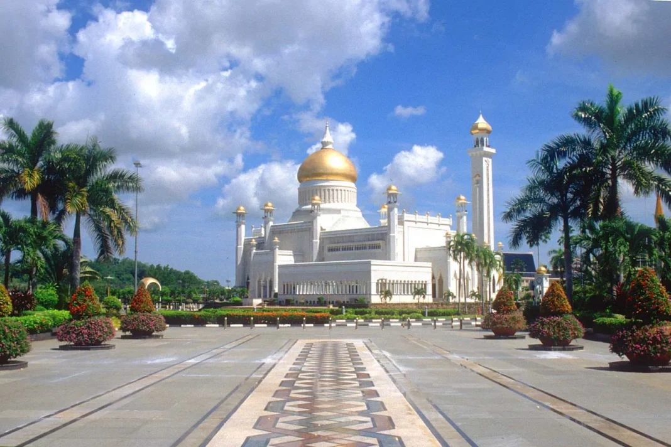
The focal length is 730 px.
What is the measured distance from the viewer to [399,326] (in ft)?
134

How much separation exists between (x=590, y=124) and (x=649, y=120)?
2.31 m

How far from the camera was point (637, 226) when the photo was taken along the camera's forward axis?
28016mm

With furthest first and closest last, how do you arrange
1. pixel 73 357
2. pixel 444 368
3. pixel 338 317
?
pixel 338 317 → pixel 73 357 → pixel 444 368

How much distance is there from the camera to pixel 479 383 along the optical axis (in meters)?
14.2

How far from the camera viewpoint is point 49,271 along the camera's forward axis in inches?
1294

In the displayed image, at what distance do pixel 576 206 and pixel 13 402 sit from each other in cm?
2642

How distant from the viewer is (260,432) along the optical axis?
926 centimetres

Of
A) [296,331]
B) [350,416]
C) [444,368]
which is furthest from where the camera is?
[296,331]

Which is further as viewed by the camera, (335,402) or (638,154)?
(638,154)

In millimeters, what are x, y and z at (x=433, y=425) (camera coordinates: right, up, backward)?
(1306, -2700, -9719)

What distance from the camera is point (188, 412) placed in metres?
10.8

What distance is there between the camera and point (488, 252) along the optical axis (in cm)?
6322

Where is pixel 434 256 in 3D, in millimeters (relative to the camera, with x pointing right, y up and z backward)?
(10429, -3476, -76625)

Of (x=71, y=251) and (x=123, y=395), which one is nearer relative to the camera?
(x=123, y=395)

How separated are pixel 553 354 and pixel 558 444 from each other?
1304cm

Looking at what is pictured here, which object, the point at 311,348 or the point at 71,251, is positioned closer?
the point at 311,348

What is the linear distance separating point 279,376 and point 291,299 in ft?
194

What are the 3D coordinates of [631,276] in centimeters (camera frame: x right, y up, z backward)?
(1117, -200, -2742)

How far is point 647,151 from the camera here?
28.8 m

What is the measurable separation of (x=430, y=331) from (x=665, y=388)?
72.0 ft

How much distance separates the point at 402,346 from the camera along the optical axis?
81.8ft

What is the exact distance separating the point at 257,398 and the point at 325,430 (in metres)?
3.10
